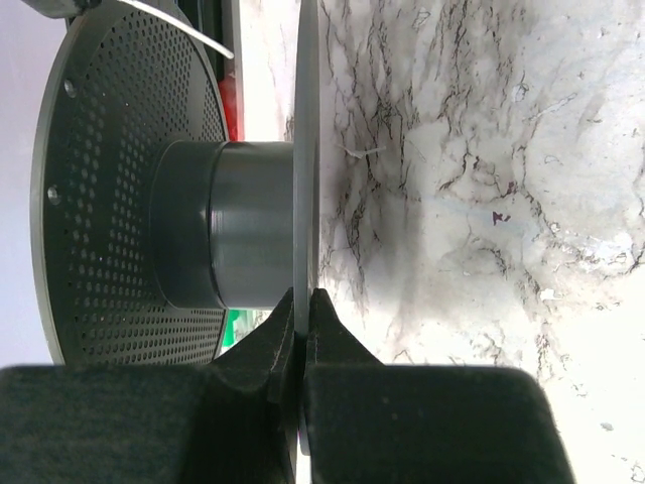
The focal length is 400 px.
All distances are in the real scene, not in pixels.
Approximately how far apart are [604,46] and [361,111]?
0.132 meters

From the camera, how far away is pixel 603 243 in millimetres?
178

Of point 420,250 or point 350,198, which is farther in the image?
point 350,198

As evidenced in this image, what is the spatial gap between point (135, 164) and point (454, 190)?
0.164 m

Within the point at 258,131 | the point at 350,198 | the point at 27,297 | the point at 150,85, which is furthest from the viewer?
the point at 27,297

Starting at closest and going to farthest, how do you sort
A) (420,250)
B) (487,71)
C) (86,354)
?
(86,354) → (487,71) → (420,250)

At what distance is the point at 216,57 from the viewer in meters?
0.325

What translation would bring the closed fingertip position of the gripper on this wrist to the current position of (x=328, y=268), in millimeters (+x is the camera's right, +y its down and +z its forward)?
(9, -1, 166)

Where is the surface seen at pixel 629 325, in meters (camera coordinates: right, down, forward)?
(0.139, 0.036, 0.179)

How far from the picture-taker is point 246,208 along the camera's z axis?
160mm

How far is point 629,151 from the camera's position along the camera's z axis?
164 mm

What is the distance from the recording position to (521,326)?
21.5 cm

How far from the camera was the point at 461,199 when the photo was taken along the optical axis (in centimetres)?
22.2

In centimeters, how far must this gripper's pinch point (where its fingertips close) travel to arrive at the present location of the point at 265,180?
5.1

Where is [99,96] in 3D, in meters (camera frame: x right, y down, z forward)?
(-0.067, -0.045, 0.116)

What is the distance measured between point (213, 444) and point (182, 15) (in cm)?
19.4

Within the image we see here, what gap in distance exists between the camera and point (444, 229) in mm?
234

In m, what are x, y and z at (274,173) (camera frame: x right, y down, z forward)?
(-0.021, -0.030, 0.164)

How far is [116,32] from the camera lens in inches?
4.89

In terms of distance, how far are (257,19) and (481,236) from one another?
235mm

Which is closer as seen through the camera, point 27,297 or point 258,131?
point 258,131

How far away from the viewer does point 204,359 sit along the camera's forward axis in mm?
208

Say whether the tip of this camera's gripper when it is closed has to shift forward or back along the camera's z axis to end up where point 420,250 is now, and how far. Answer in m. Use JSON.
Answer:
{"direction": "forward", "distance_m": 0.100}

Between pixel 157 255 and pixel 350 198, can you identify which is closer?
pixel 157 255

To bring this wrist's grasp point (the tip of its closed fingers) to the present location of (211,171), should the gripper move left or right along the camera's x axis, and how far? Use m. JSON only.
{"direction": "left", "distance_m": 0.041}

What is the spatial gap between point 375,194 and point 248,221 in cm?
12.4

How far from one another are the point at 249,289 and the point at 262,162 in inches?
2.16
